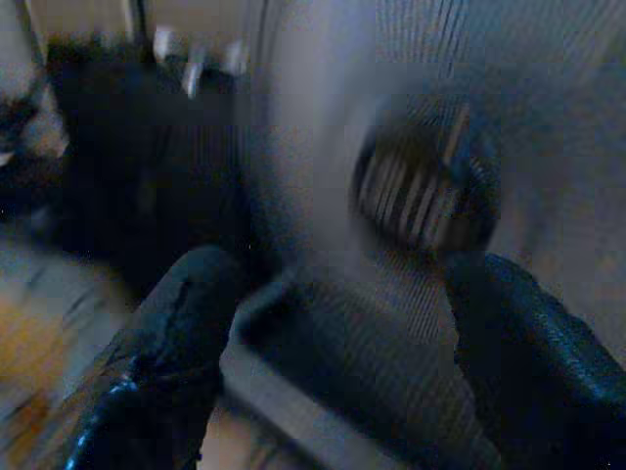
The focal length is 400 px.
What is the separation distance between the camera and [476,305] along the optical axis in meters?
0.087

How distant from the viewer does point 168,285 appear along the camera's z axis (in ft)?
0.262

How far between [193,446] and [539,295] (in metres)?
0.070

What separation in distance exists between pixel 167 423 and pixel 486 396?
61 millimetres

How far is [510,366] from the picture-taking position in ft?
0.232

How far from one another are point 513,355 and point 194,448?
0.061m

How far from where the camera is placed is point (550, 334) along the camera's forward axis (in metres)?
0.065

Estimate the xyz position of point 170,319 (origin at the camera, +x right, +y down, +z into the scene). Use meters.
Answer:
(-0.025, 0.016, 0.069)

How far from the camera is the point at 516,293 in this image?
0.075 m

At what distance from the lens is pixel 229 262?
0.091 metres

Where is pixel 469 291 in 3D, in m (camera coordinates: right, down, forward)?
(0.037, 0.014, 0.092)

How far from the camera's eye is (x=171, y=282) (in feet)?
0.264

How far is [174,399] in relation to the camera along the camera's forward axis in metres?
0.065

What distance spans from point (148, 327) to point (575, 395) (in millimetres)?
68

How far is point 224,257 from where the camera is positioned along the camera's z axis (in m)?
0.090

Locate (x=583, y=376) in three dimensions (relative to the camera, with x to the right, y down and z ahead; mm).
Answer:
(40, 22, 59)
